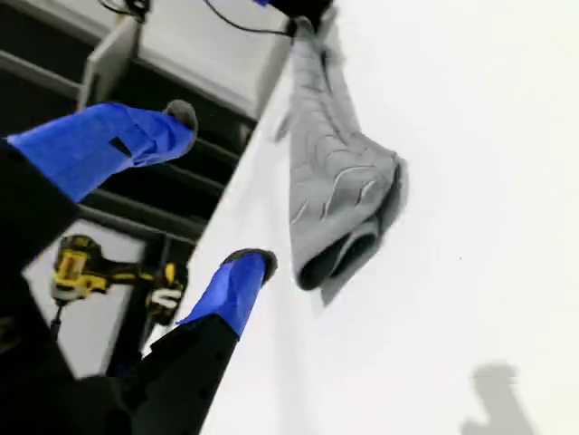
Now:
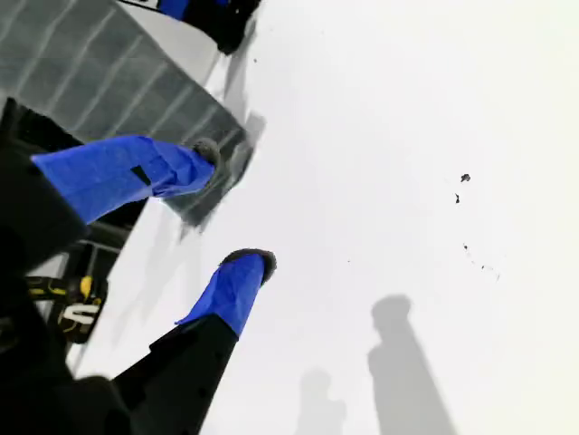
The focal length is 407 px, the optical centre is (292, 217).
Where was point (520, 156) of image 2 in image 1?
out of view
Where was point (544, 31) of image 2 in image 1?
out of view
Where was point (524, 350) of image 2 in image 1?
out of view
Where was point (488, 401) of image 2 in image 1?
out of view
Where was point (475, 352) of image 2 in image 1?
out of view
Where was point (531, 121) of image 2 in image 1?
out of view
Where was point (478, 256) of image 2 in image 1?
out of view
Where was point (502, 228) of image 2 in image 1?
out of view
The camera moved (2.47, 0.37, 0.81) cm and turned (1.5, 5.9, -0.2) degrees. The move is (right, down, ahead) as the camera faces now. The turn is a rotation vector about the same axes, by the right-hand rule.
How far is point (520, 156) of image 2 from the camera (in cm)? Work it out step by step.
Match in image 1: out of view, so can't triangulate
Depth by eye: about 14.3 cm
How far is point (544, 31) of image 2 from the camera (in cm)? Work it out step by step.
Match in image 1: out of view, so can't triangulate
Depth by eye: about 15.2 cm
